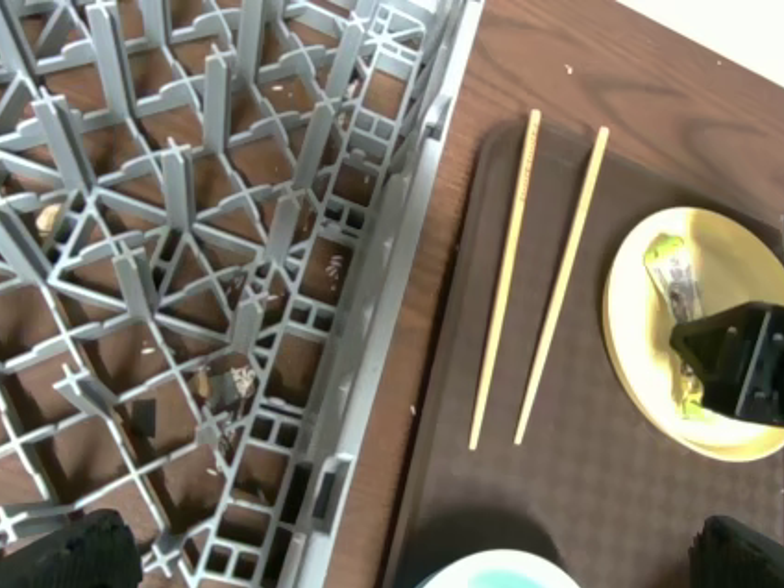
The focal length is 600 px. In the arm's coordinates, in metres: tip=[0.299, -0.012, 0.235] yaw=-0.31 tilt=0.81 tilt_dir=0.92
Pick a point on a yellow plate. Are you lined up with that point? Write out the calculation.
Yellow plate: at (738, 270)
Going straight down, the gripper lands at: (255, 524)
Offset right in the picture ≈ 0.343 m
Offset up in the picture ≈ 0.187 m
Picture right, in the arm's axes = (cos(yaw), sin(yaw)) = (cos(-0.31), sin(-0.31)) = (0.952, -0.305)
Picture up, in the arm's axes = (-sin(yaw), cos(yaw)) = (0.305, 0.952)
Move = offset right * picture right + offset up * picture up = 0.343 * (0.952, -0.305) + 0.187 * (0.305, 0.952) = (0.384, 0.073) m
Target = tip + move = (0.299, -0.012) + (0.384, 0.073) = (0.683, 0.061) m
Length of the move = sqrt(0.384^2 + 0.073^2) = 0.391 m
Lined up (within 0.02 m)? 0.391 >= 0.02, so no
